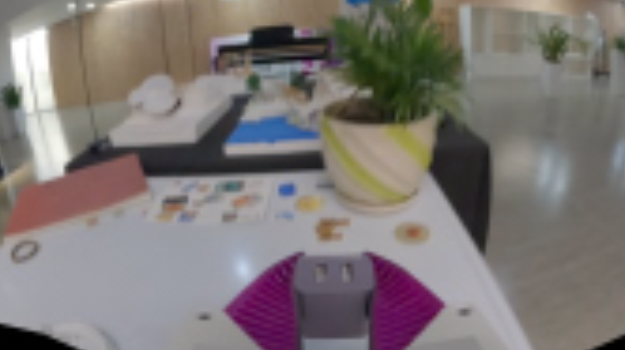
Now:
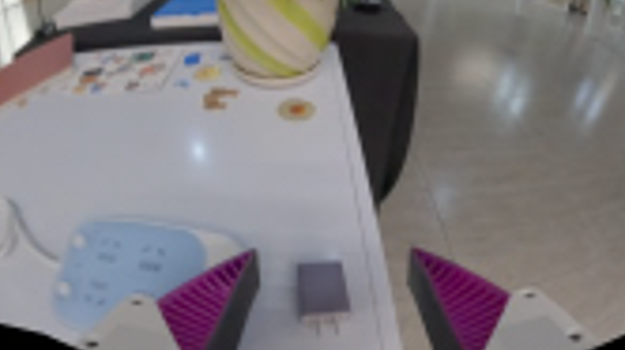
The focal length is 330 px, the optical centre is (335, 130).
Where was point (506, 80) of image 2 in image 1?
[547, 163]
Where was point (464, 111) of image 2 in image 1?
[519, 203]
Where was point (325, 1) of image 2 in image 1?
[430, 127]
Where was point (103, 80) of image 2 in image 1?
[191, 209]
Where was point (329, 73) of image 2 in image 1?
[430, 193]
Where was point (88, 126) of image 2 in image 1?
[190, 258]
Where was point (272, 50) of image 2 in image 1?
[386, 179]
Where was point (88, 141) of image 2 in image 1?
[195, 274]
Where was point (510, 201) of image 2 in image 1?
[575, 278]
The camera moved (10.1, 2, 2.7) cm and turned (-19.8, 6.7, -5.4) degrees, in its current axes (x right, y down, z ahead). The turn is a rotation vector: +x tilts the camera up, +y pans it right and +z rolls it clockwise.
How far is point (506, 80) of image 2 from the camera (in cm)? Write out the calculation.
In image 1: (547, 163)
Lens distortion: too large to triangulate
Estimated depth ≈ 242.3 cm
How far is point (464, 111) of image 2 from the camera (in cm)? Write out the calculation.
In image 1: (519, 203)
Lens distortion: too large to triangulate
Estimated depth ≈ 200.6 cm
